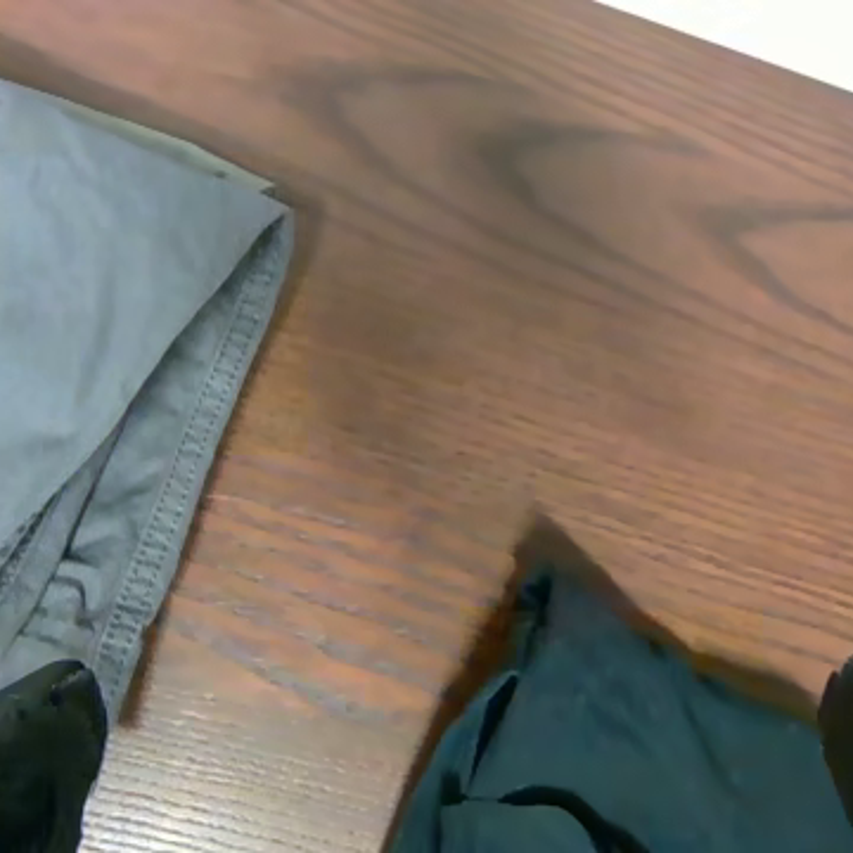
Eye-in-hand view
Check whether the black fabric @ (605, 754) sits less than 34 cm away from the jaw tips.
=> yes
